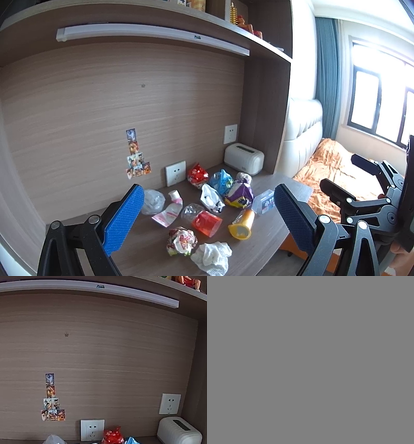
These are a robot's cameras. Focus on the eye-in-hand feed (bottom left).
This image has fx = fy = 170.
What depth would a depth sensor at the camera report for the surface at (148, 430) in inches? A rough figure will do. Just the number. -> 24
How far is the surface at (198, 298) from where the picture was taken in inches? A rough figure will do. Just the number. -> 14
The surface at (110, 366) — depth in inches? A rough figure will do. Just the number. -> 22
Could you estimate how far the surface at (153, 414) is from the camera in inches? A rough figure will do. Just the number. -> 24
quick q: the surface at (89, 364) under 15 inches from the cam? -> No
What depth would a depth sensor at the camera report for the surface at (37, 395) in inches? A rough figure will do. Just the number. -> 21
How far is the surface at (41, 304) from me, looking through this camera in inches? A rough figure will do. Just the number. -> 20
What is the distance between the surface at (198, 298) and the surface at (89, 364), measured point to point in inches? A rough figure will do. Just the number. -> 14
